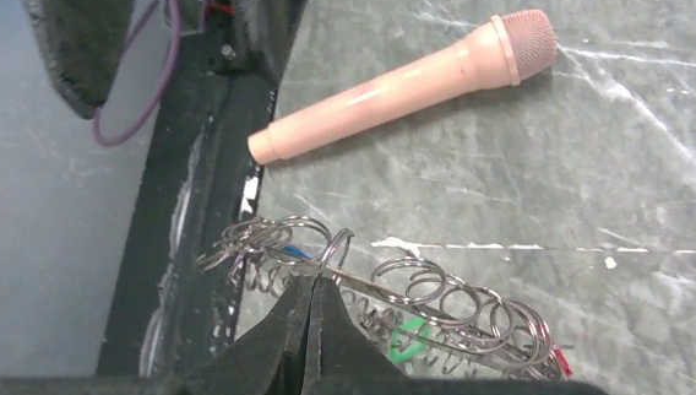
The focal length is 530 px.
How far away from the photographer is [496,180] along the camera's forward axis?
1.229ft

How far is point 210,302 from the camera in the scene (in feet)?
1.342

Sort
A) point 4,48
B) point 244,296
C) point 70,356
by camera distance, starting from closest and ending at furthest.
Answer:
point 244,296, point 70,356, point 4,48

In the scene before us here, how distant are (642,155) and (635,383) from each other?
144mm

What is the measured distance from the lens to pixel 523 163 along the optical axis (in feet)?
1.223

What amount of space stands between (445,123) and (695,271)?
187mm

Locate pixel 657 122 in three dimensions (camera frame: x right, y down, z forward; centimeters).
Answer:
(20.3, -4.9, 35.5)

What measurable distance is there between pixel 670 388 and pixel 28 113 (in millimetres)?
621

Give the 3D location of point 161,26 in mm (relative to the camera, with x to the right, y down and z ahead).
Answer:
(-190, -173, 541)

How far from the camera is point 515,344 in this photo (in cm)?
33.0

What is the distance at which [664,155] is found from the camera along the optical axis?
0.346 m

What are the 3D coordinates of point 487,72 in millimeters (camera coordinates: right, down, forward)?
(95, -85, 371)

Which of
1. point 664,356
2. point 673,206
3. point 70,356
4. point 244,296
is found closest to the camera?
point 664,356

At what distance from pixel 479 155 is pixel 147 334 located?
290 mm

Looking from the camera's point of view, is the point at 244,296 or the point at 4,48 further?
the point at 4,48

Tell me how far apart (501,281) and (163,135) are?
1.054 feet

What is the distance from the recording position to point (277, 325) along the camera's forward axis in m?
0.104

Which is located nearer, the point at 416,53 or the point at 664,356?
the point at 664,356

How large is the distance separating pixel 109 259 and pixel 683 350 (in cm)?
42.8

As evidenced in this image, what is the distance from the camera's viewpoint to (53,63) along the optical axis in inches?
4.42

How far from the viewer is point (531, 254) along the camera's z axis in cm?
34.9

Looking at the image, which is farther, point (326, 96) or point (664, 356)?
point (326, 96)

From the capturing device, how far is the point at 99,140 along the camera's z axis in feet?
1.663
